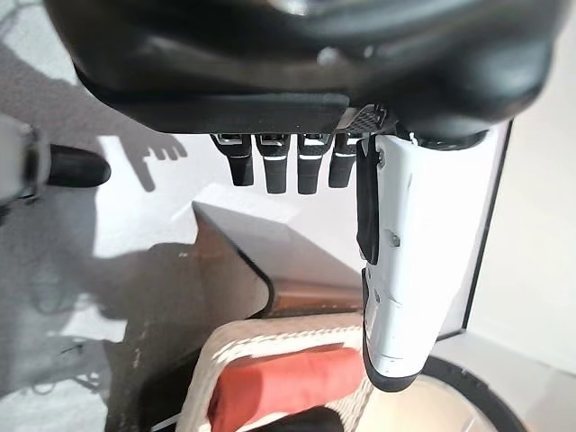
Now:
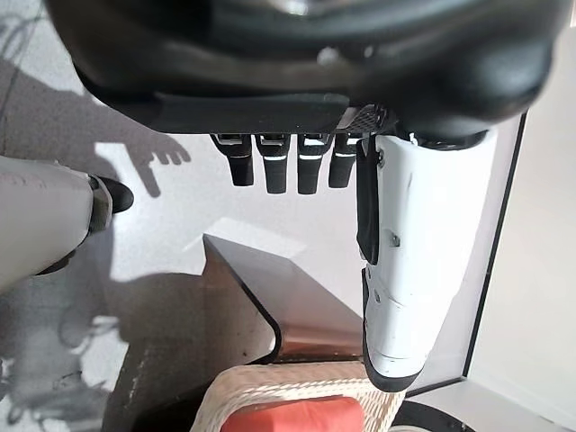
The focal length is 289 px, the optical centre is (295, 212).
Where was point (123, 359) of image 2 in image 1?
[124, 331]
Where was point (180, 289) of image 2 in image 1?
[173, 259]
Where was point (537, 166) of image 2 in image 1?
[533, 115]
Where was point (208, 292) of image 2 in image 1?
[203, 260]
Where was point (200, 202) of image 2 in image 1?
[184, 168]
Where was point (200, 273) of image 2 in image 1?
[192, 241]
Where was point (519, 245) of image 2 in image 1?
[516, 198]
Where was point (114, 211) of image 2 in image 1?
[95, 184]
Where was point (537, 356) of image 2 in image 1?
[534, 304]
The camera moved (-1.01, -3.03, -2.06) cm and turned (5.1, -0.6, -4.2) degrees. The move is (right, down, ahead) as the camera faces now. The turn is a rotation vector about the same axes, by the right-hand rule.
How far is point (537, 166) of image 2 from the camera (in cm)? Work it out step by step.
Match in image 1: (533, 115)
Lens distortion: small
Without the rotation = (533, 115) rotated by (-5.1, 0.6, 4.2) degrees = (538, 159)
Shift in y = 159 - 166 = -7 px, too small to triangulate
Depth: about 153.9 cm
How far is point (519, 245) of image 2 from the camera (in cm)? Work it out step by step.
Match in image 1: (516, 198)
Lens distortion: small
Without the rotation = (516, 198) rotated by (-5.1, 0.6, 4.2) degrees = (521, 240)
Shift in y = 240 - 245 = -5 px, too small to triangulate
Depth: about 155.1 cm
